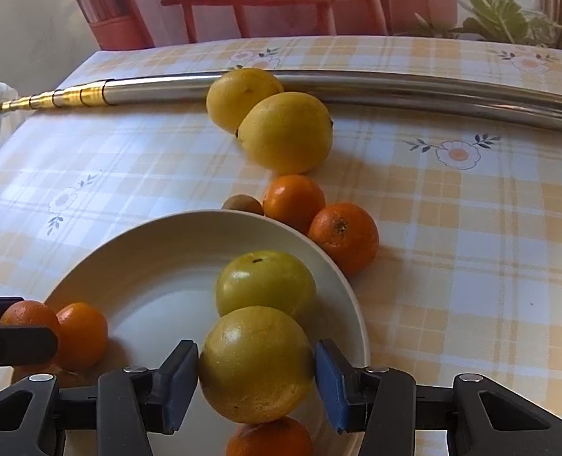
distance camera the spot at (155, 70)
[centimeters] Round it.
Somewhere near 48 centimeters.
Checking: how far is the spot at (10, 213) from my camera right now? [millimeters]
358 millimeters from the camera.
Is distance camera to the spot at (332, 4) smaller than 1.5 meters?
Yes
